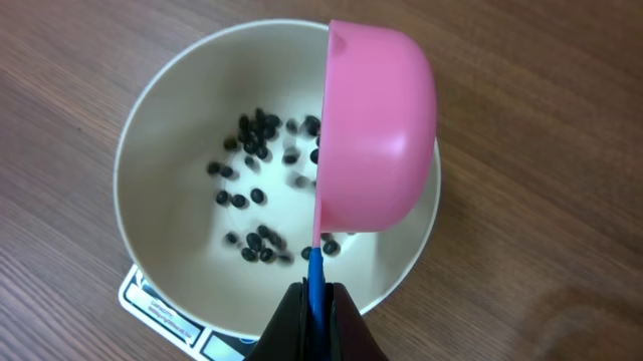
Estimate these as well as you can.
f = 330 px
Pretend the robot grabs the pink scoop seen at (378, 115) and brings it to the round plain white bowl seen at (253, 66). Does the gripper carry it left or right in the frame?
left
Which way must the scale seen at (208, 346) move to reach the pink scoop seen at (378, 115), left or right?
right
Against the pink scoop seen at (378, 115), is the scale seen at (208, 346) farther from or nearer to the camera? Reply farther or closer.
farther
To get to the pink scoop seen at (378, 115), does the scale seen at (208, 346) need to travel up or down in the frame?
up
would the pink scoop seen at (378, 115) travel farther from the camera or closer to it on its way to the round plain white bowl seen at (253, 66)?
farther
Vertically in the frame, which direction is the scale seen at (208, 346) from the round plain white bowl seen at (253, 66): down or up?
down
